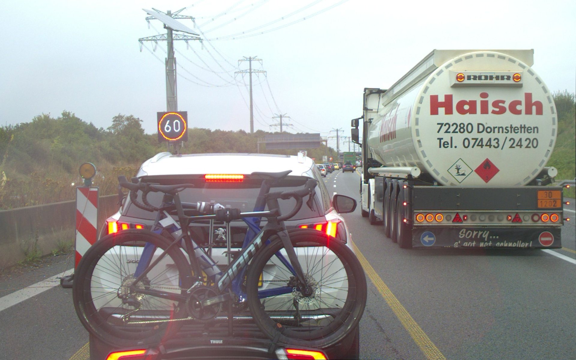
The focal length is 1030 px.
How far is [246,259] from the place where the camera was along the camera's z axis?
599cm

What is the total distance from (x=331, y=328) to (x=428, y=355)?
2.31 metres

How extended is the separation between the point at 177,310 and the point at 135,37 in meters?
6.74

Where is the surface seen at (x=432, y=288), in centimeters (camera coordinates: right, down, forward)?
(179, 136, 1254)

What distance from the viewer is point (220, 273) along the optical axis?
598cm

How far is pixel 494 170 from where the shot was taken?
635 inches

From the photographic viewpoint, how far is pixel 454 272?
47.6 ft

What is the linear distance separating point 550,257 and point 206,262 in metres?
11.7

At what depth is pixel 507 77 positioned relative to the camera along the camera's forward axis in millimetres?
15923

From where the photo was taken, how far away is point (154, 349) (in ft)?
18.8

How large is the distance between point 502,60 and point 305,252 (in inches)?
433

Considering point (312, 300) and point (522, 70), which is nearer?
point (312, 300)

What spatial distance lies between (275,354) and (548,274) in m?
9.27

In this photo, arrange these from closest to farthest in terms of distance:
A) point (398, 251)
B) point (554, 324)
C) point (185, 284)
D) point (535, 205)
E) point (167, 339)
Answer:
point (167, 339) → point (185, 284) → point (554, 324) → point (535, 205) → point (398, 251)

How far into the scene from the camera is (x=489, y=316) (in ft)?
33.5

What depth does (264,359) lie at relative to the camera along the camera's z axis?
18.6 feet

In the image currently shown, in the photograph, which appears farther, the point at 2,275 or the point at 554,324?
the point at 2,275

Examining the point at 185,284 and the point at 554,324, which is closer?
the point at 185,284

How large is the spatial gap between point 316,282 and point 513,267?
31.1 feet

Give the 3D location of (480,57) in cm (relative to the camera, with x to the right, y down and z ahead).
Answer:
(307, -187, 1622)

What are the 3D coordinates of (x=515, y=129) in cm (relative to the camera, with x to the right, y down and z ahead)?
(358, -73, 1604)

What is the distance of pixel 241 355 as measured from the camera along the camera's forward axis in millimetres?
5651

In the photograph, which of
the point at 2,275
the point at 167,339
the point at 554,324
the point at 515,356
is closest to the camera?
the point at 167,339
